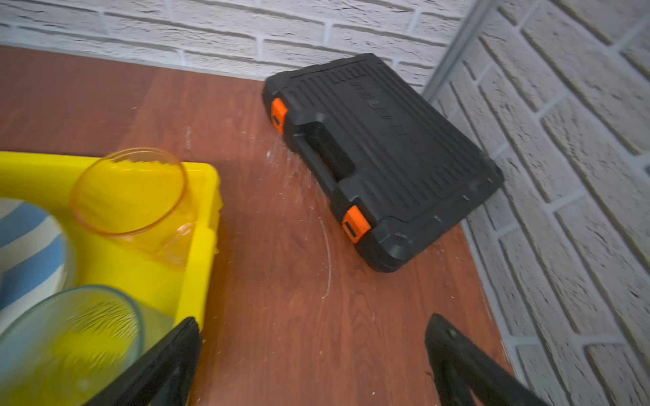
The camera's distance to the spot at pixel [455, 212] comes out to twelve inches.
The camera's distance to the spot at pixel [337, 75] comes out to seventeen inches.
The camera's distance to the spot at pixel [313, 19] comes out to eighteen inches.
The camera's distance to the spot at pixel [355, 32] comes out to nineteen inches.
